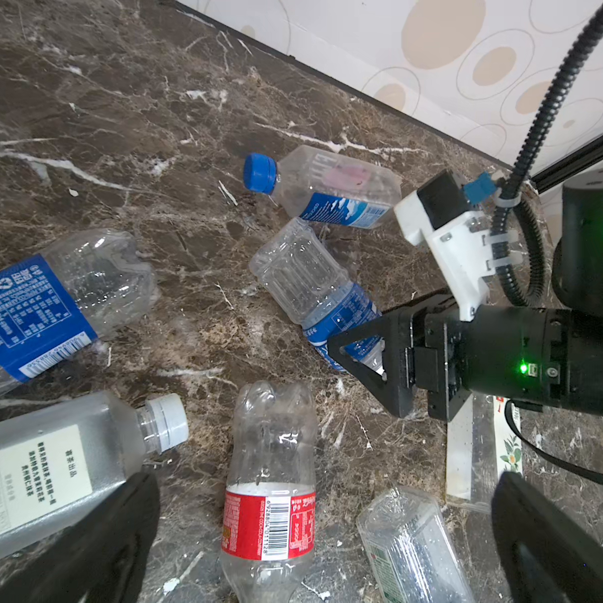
Which is closer to the robot gripper's fingertips: the crushed blue-labelled bottle at (17,318), or the red-labelled bottle at (270,521)?
the red-labelled bottle
Between the blue-capped bottle at (330,188) and the white cap at (168,422), which sits closer to the robot's fingertips?
the white cap
